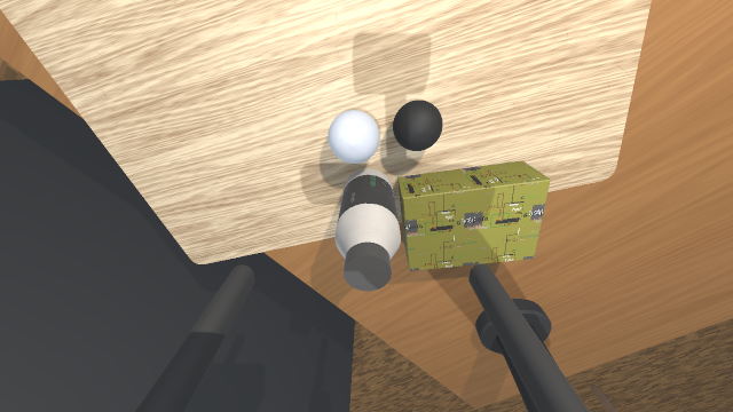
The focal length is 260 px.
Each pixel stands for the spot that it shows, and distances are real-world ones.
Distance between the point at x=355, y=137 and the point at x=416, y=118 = 0.05 m
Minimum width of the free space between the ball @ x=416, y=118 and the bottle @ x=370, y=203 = 0.04 m
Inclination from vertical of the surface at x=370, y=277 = 90°
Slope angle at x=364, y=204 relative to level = 90°
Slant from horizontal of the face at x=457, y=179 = 90°
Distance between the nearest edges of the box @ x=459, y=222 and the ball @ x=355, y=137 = 0.04 m
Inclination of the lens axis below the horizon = 61°
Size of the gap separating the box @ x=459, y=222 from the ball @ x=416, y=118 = 0.03 m
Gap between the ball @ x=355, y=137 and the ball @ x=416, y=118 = 0.01 m
